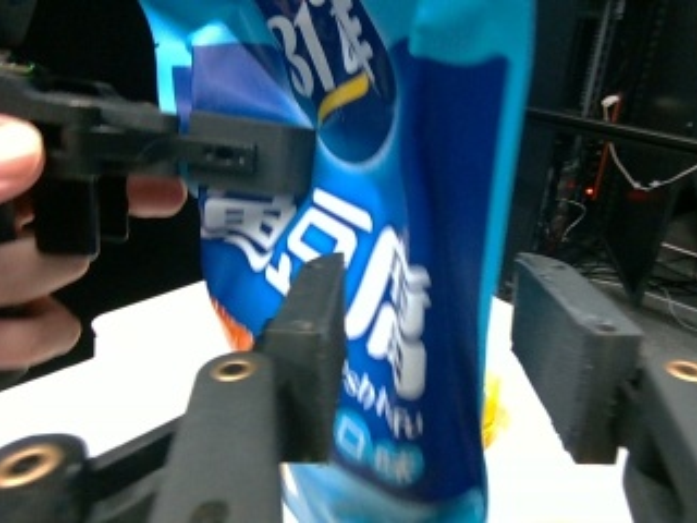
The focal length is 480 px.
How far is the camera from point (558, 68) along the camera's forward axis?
4.335ft

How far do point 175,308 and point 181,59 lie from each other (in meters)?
0.311

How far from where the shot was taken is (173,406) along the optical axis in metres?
0.415

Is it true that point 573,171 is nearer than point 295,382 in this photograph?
No

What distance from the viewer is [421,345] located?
120 mm

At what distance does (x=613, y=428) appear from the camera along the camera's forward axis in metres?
0.073

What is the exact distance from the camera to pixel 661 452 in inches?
2.30

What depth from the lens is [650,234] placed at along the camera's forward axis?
1.431 meters

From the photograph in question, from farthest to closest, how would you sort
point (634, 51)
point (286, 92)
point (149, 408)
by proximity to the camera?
point (634, 51)
point (149, 408)
point (286, 92)

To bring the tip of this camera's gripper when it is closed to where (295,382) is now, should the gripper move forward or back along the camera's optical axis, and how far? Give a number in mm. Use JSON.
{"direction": "back", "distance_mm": 38}

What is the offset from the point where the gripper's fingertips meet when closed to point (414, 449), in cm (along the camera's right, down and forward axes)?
(0.0, 4.5, 1.6)

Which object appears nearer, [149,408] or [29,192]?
[29,192]

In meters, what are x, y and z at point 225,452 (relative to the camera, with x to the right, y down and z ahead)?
(-0.013, 0.021, 0.053)

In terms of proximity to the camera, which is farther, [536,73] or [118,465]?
[536,73]

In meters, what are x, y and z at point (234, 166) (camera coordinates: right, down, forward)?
(-0.033, -0.028, 0.141)

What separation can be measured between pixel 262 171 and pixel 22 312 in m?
0.098

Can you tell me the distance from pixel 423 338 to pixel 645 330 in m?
1.766

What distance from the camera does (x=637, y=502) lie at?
6.6 cm

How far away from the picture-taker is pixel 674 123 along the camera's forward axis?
4.792 feet

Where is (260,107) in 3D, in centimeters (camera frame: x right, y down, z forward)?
(-2.7, -4.8, 15.2)

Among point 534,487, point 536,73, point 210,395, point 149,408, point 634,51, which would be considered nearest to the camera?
point 210,395

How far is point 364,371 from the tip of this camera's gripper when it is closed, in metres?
0.039

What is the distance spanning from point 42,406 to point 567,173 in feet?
6.042

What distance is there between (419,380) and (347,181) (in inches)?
2.34

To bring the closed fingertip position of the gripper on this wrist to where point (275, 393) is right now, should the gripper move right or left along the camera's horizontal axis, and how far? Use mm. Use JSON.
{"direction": "left", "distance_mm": 28}

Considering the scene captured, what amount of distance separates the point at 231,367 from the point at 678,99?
1.842 m

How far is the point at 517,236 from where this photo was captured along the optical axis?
5.197 ft
